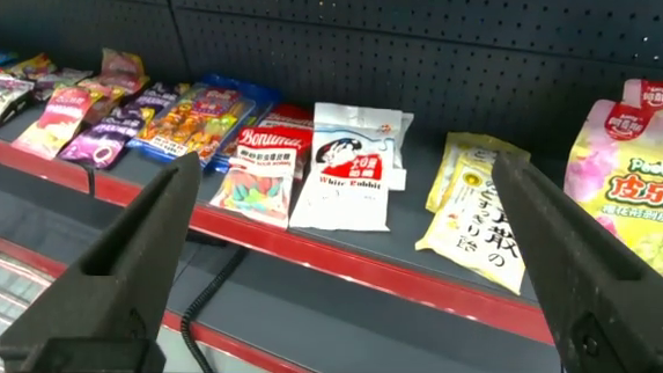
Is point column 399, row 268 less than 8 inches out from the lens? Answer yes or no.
no
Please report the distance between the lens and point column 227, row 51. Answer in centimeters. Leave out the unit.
71.7
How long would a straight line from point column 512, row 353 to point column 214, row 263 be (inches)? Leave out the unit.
27.7
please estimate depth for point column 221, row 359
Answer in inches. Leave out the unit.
35.7
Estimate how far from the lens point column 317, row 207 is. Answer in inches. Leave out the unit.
21.2
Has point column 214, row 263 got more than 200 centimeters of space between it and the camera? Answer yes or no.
no
